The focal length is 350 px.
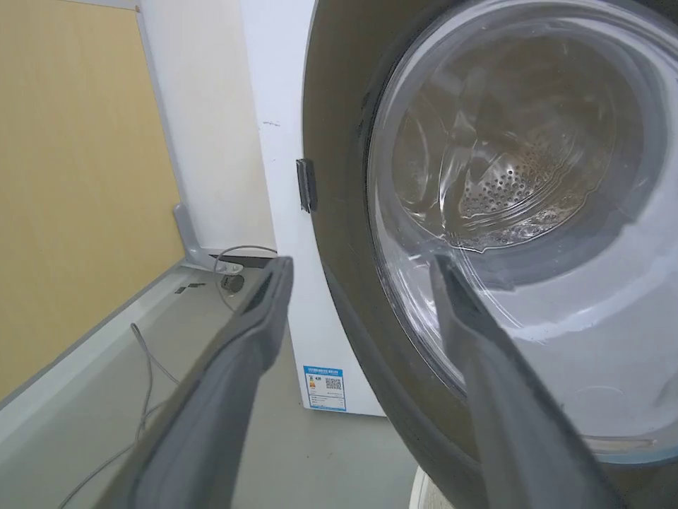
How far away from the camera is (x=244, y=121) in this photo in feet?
3.193

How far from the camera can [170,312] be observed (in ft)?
3.463

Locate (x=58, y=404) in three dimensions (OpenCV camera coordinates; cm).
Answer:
(-61.7, 32.9, 78.7)

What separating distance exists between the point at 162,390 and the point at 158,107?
29.44 inches

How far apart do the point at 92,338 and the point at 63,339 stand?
0.282 feet

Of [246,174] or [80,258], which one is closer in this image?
[80,258]

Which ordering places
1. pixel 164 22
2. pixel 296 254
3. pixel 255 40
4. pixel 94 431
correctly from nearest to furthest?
pixel 255 40 → pixel 296 254 → pixel 94 431 → pixel 164 22

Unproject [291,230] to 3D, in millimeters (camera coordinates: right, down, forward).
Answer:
(-65, -33, 471)

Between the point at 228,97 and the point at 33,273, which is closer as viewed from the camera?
the point at 33,273

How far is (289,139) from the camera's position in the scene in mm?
413

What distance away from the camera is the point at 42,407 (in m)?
0.782

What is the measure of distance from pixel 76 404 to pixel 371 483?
0.661 m

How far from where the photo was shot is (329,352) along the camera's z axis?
57.6 cm

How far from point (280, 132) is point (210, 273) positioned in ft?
2.998

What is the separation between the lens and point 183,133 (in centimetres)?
103.0

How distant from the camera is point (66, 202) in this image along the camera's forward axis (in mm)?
787

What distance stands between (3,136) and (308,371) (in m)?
0.715

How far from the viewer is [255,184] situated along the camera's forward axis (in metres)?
1.066

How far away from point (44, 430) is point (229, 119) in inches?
32.91

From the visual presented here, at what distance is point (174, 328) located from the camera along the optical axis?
98.6 cm

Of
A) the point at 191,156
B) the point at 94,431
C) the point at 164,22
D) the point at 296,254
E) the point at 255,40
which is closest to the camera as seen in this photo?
the point at 255,40

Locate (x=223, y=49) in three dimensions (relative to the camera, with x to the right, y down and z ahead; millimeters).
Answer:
(-301, -531, 895)

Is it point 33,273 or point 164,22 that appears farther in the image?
point 164,22
